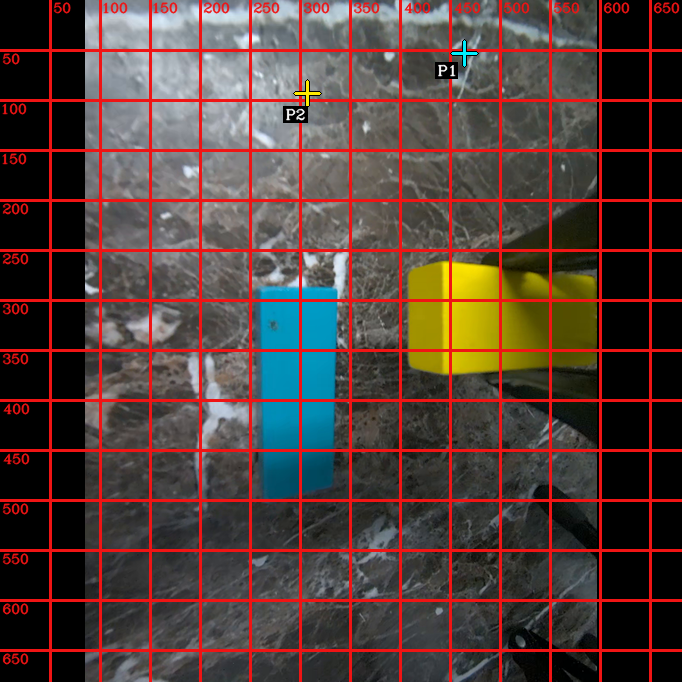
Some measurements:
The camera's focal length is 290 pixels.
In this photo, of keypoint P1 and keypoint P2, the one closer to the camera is keypoint P2.
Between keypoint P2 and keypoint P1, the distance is 79 millimetres.
